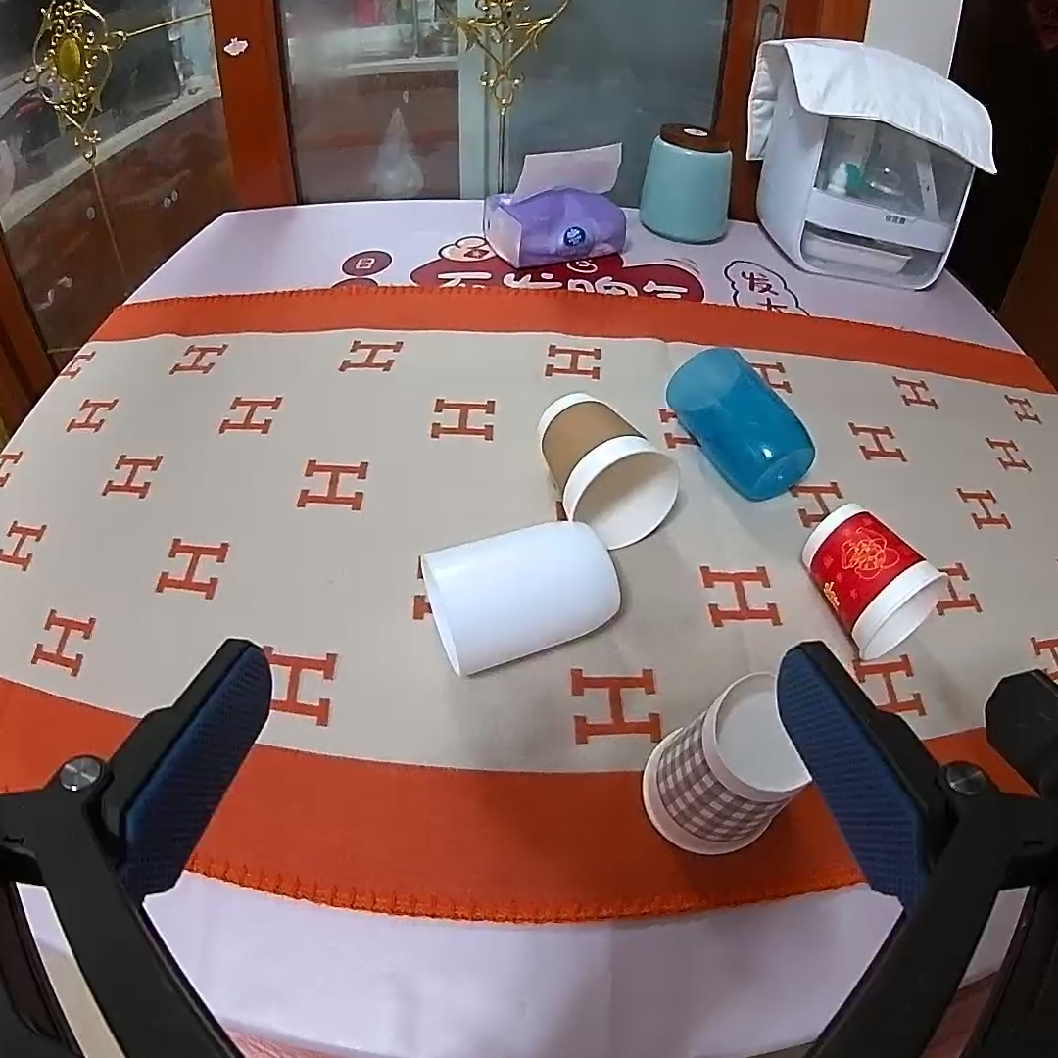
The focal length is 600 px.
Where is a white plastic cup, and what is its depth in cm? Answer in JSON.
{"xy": [506, 597], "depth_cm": 28.6}
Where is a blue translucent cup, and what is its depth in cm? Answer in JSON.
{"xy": [751, 437], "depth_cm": 38.1}
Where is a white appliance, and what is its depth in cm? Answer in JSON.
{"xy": [871, 145], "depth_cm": 54.3}
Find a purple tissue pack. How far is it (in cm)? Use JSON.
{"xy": [560, 225], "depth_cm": 60.4}
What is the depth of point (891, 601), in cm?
27.5
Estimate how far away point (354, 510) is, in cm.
38.6
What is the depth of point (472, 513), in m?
0.387
